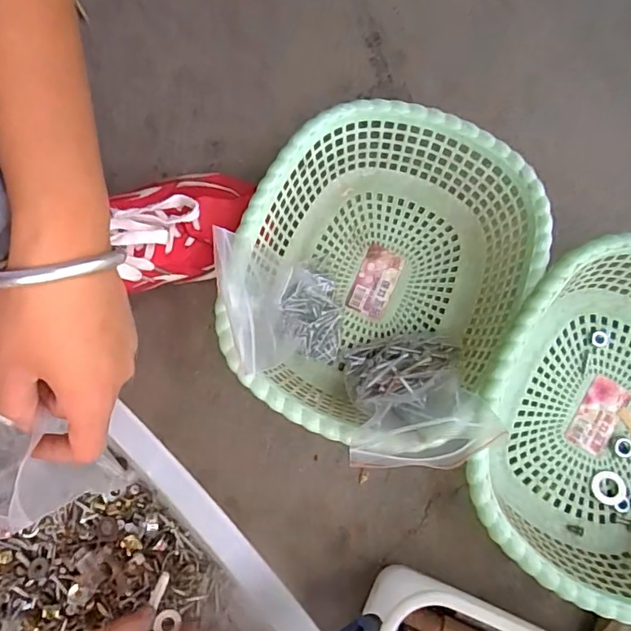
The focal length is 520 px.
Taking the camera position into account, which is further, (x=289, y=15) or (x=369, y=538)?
(x=289, y=15)

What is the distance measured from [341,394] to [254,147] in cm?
24.4

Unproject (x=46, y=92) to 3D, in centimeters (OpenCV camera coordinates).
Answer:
(-12.2, -10.1, 23.6)

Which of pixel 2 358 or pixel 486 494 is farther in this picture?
pixel 486 494

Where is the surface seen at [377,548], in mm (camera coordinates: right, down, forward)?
(51, 194, 436)

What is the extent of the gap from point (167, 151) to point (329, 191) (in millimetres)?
161

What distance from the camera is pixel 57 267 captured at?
0.783 feet

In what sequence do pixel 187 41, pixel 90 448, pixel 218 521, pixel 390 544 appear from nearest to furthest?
pixel 90 448 → pixel 218 521 → pixel 390 544 → pixel 187 41

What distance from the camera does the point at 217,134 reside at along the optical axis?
0.501 metres

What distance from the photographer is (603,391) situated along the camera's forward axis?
450mm

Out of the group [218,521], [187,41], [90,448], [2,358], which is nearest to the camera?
[2,358]

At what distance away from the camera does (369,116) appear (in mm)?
432

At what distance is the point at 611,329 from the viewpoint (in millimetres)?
452

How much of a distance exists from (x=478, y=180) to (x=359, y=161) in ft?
0.352

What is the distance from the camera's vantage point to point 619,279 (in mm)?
438

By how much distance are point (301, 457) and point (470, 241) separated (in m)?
0.246

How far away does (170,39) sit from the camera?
0.540m

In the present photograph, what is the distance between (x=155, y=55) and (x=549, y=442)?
1.728ft

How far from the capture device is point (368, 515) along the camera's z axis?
1.456ft

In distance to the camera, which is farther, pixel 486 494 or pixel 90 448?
pixel 486 494

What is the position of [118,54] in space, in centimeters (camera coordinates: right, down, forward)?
(-19.9, -26.4, 52.9)

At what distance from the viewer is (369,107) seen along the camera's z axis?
0.429m

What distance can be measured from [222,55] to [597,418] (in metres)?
0.497
